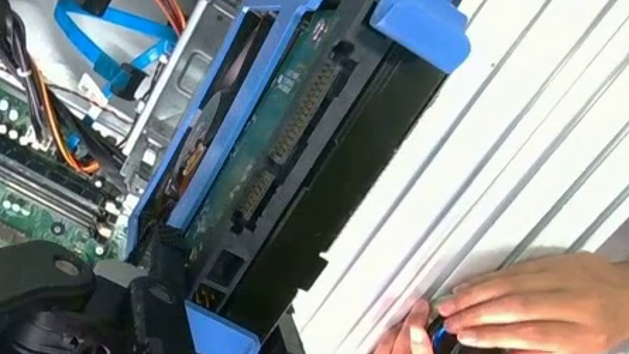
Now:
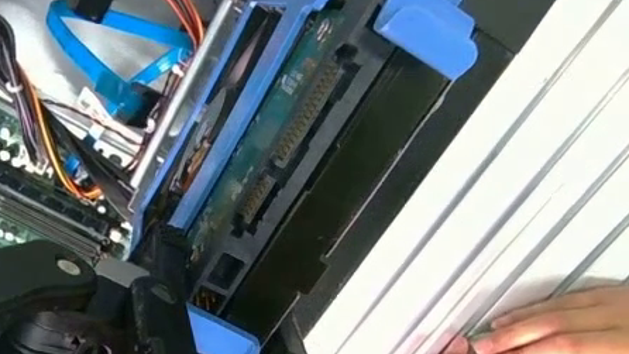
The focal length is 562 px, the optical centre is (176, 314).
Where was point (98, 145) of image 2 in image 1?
[95, 126]
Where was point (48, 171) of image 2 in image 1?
[52, 148]
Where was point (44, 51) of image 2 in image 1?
[49, 42]
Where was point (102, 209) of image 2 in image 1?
[98, 183]
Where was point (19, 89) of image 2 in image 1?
[28, 74]
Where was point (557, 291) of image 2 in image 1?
[509, 259]
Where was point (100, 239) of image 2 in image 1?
[97, 210]
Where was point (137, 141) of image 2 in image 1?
[129, 121]
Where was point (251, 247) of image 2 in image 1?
moved
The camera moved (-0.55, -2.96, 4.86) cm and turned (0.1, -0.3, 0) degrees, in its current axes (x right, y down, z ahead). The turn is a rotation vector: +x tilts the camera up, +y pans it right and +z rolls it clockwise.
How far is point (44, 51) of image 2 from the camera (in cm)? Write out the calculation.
In image 1: (49, 42)
Lens distortion: small
Without the rotation = (49, 42) rotated by (-0.1, 0.3, 0) degrees = (52, 44)
Disparity in x = 52 − 44 = 8 px, too small to triangulate
Depth by eye ≈ 36.9 cm
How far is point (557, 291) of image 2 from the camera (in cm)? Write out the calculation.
In image 1: (509, 259)
Lens distortion: too large to triangulate
Depth by eye ≈ 43.7 cm
